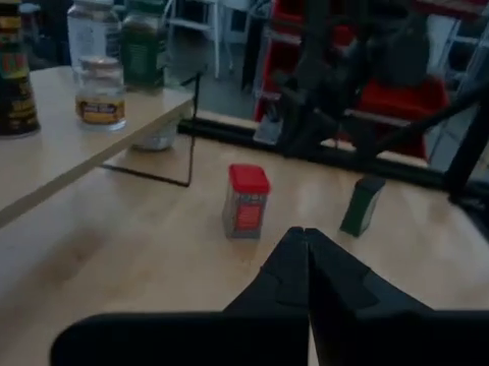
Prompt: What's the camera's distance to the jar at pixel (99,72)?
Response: 28.3 cm

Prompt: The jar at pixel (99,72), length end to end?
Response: 6.3 cm

